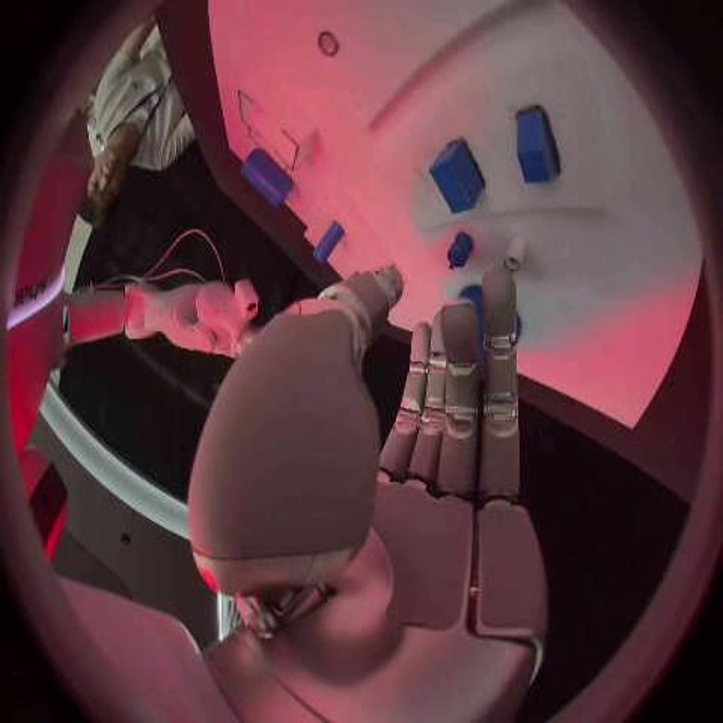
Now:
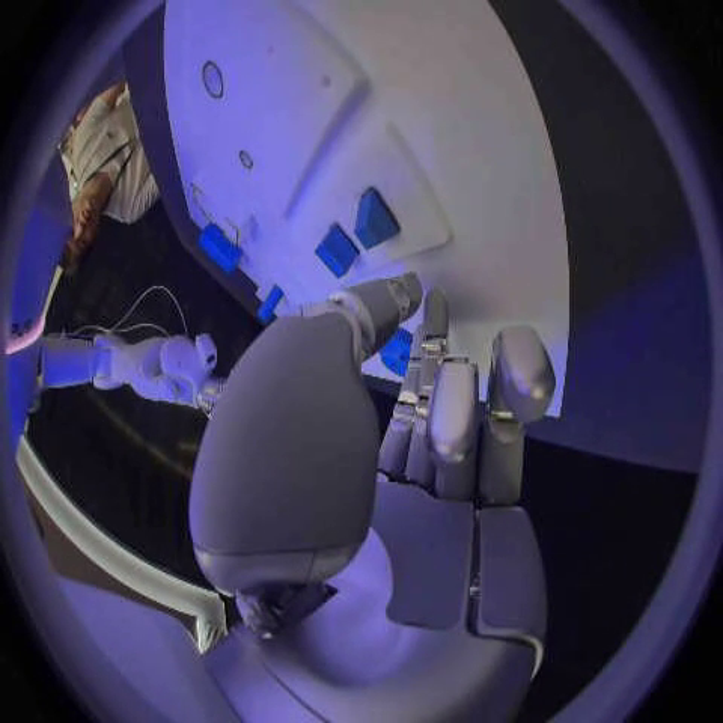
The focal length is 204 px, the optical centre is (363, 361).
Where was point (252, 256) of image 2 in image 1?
[305, 187]
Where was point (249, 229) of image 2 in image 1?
[307, 151]
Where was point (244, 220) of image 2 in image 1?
[306, 136]
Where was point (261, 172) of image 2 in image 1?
[349, 62]
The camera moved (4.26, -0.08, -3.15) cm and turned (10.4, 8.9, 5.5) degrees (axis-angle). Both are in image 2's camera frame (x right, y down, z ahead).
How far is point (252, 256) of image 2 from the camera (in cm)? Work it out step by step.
Same point in image 1: (305, 187)
Lens distortion: too large to triangulate
Depth ≈ 23.8 cm
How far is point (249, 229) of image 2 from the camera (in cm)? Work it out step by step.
Same point in image 1: (307, 151)
Lens distortion: too large to triangulate
Depth ≈ 18.2 cm
